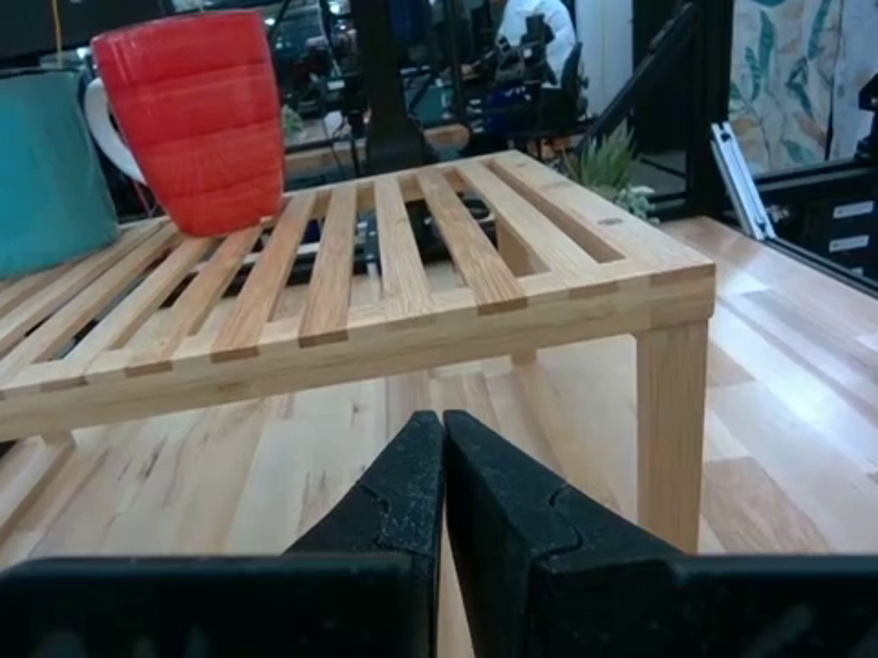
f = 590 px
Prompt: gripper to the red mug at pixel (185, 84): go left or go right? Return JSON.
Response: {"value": "left"}

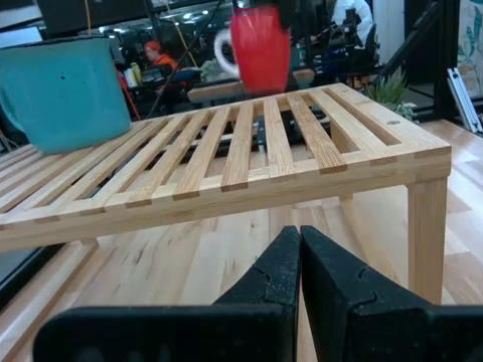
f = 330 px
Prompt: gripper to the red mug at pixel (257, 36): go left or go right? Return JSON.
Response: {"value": "left"}

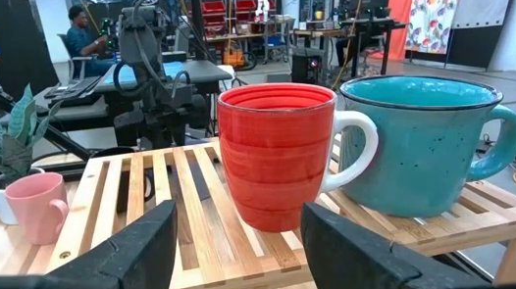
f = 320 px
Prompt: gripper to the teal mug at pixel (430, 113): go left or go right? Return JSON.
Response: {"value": "right"}

